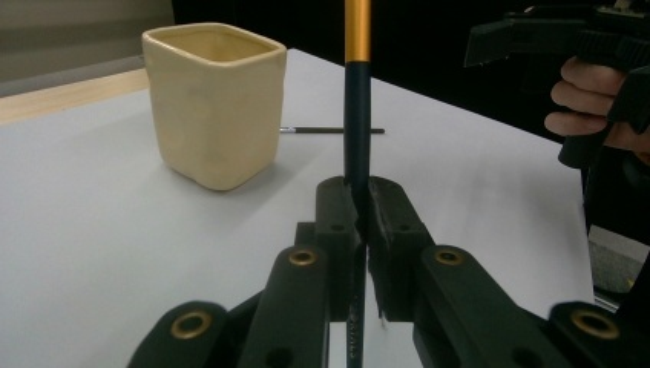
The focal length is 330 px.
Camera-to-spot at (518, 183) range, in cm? 37.4
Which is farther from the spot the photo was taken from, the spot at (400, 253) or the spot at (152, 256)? spot at (152, 256)
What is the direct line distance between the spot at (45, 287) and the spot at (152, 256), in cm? 5.6
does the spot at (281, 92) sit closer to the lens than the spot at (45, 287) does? No.
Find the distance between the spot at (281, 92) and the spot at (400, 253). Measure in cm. 22.2
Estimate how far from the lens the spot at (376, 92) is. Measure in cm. 51.4
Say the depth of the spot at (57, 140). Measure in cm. 29.1
